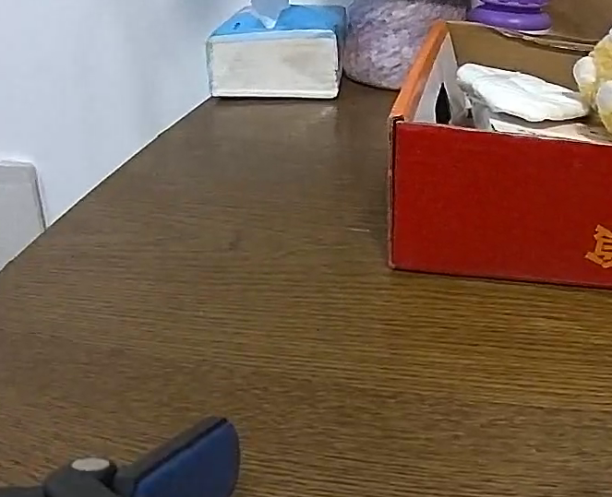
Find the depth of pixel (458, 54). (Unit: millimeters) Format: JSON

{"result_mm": 465}

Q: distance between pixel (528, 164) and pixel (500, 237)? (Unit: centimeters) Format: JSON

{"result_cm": 3.6}

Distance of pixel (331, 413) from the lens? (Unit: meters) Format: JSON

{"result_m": 0.232}

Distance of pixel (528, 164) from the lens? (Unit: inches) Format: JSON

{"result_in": 10.3}

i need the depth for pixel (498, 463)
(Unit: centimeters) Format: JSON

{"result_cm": 20.6}

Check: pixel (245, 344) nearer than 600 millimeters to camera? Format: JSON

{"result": true}

